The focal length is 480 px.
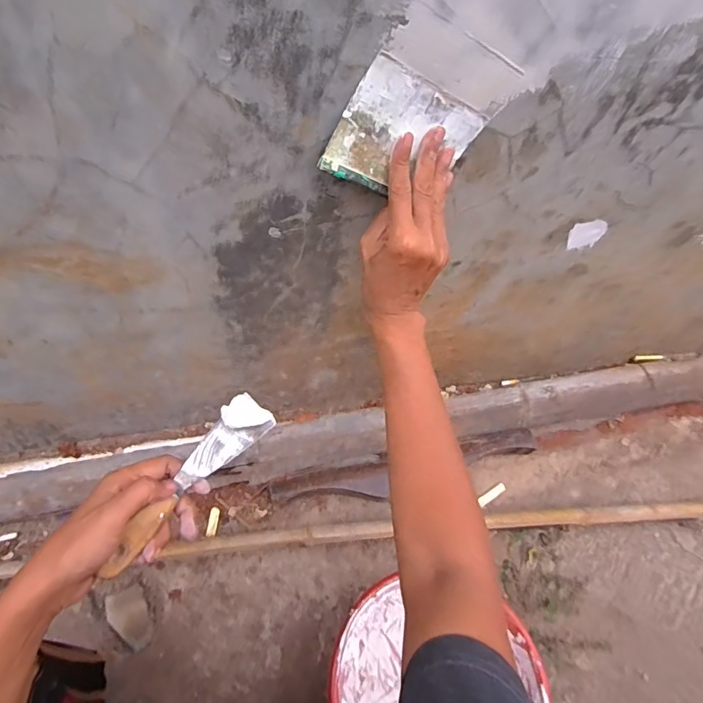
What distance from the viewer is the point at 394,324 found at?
42.2 centimetres

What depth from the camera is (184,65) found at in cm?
29.6

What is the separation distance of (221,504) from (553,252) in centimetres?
57.2

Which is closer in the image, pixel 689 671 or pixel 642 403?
pixel 689 671

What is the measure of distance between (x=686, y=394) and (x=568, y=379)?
24.6 cm

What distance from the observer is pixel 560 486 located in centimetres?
83.5

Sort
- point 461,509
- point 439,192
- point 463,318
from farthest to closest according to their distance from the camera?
point 463,318
point 439,192
point 461,509

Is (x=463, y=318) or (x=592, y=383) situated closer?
(x=463, y=318)

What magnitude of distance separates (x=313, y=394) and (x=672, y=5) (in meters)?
0.560

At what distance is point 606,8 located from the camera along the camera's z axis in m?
0.345

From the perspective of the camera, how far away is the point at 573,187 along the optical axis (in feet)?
1.615

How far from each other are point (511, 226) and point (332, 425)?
1.288ft

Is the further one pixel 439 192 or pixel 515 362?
pixel 515 362

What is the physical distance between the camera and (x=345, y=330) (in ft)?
1.995

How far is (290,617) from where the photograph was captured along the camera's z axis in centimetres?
67.3

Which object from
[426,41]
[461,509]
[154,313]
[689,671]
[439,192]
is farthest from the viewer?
[689,671]

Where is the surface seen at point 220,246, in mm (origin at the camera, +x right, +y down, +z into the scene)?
(-123, -98, 434)

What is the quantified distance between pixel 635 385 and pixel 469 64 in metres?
0.701

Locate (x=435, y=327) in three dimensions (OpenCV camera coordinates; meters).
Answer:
(0.109, -0.032, 0.649)

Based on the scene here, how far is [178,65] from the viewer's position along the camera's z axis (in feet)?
0.966

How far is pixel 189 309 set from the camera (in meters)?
0.492

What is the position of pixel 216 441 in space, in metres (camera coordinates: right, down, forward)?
(-0.113, 0.074, 0.389)

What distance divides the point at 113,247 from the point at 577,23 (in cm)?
39.4
